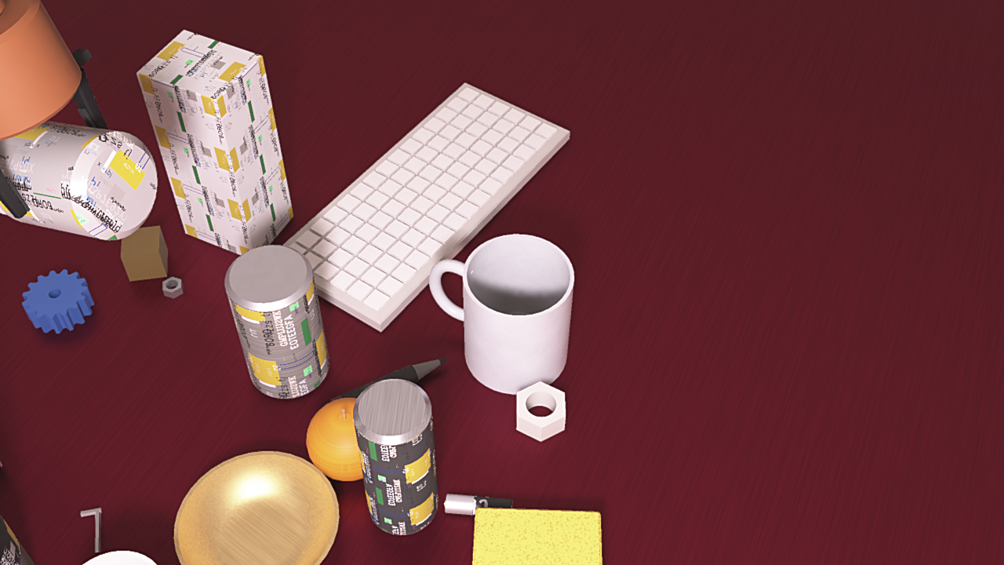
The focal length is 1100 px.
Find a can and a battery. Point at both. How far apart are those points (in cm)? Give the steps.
Can: pixel (278, 320), depth ≈ 81.9 cm
Battery: pixel (473, 503), depth ≈ 82.4 cm
Gap in the image plane ≈ 20.0 cm
Depth gap = 82.4 - 81.9 = 0.5 cm
Distance = √(gap in the image plane² + depth gap²) = √(20.0² + 0.5²) = 20.0 cm
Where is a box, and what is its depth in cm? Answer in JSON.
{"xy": [218, 141], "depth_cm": 89.0}
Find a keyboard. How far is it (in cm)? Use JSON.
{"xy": [423, 202], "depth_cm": 102.3}
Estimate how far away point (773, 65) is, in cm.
118.6
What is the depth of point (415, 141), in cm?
107.7
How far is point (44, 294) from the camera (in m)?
0.941
